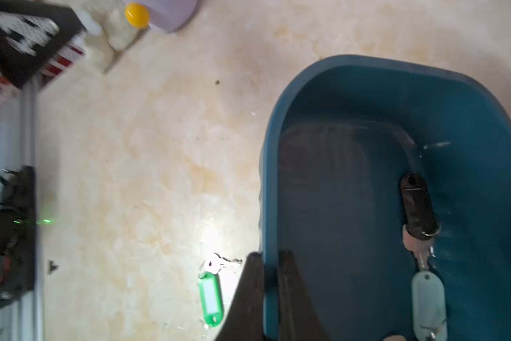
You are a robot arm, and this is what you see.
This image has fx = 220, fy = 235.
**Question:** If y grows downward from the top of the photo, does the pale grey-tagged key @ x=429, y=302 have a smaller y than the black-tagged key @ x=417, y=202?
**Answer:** no

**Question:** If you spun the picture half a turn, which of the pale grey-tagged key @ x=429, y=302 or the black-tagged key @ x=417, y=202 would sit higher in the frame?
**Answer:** the pale grey-tagged key

